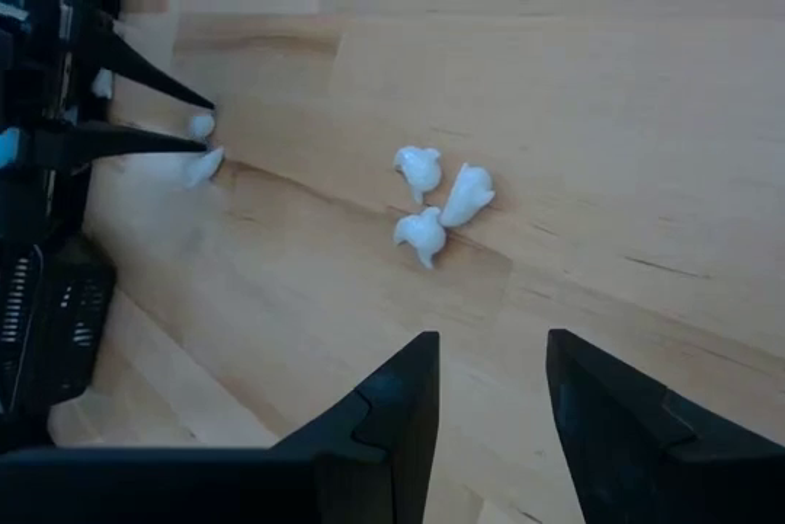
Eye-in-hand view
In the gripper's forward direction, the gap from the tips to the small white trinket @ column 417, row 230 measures 9.5 centimetres.
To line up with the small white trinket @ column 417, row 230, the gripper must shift left.
